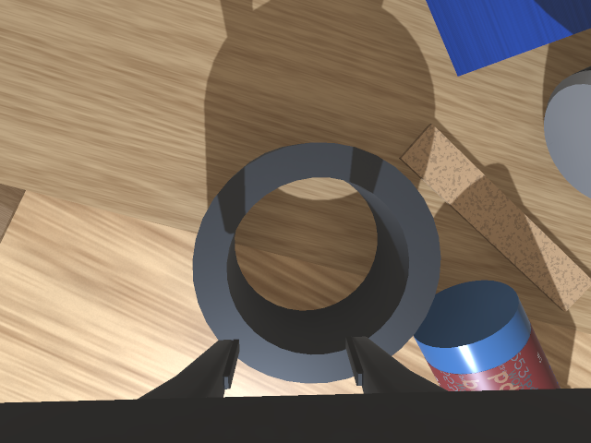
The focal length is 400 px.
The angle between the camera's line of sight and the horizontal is 79°.
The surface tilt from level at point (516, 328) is 30°.
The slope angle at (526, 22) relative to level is 90°.
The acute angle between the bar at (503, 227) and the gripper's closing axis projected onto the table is 42°.
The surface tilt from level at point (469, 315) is 90°.
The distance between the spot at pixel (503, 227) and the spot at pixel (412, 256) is 0.08 m.
